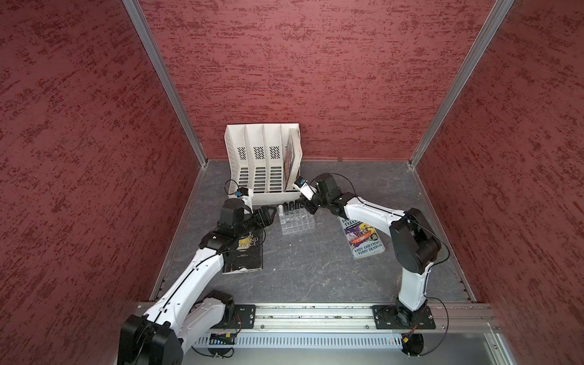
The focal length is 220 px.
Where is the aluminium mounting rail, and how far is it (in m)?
(279, 318), 0.762 m
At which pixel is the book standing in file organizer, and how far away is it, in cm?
(293, 148), 93.8 cm
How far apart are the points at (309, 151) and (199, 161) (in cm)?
62.2
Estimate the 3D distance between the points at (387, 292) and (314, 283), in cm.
27.1
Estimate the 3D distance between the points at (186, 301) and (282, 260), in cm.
47.3
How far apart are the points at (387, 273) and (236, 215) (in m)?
0.638
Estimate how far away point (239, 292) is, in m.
0.808
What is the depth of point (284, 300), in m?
0.793
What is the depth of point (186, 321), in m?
0.524
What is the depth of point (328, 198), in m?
0.734
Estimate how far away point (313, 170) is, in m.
1.202
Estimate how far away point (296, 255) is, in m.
0.895
